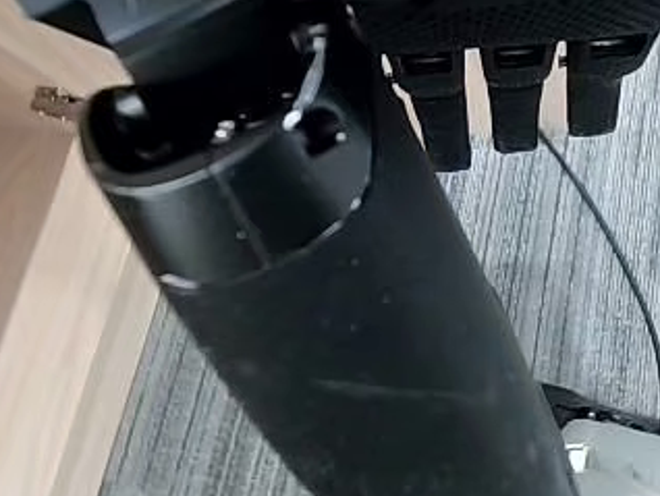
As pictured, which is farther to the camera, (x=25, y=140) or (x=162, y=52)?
(x=25, y=140)

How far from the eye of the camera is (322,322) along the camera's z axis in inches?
3.24

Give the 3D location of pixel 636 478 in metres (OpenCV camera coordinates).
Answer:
(0.140, 0.106, 0.276)

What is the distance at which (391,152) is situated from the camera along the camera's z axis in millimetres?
77

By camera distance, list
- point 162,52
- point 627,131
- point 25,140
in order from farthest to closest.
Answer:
1. point 25,140
2. point 627,131
3. point 162,52

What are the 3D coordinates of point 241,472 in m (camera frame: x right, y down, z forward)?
(-0.081, 0.215, 0.640)

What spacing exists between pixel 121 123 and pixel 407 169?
3.4cm

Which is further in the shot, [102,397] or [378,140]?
[102,397]

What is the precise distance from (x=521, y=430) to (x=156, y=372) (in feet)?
2.058

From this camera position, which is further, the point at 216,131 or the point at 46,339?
the point at 46,339

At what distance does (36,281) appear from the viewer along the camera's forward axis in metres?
0.664

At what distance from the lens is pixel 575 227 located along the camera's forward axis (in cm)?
58.6

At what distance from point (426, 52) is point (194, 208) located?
0.035 meters

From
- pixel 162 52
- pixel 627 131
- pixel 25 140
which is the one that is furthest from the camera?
pixel 25 140

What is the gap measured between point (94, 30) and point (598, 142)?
61.2 centimetres

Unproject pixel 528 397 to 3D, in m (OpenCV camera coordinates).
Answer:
(0.037, 0.028, 0.113)

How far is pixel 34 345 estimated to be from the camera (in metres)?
0.649

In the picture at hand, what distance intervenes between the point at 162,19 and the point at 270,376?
0.047 metres

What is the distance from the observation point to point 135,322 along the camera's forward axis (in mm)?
677

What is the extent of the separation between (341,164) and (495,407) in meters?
0.055

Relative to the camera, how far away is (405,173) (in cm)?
7.9

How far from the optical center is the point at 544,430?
11.9cm

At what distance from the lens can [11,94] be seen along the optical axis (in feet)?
1.896
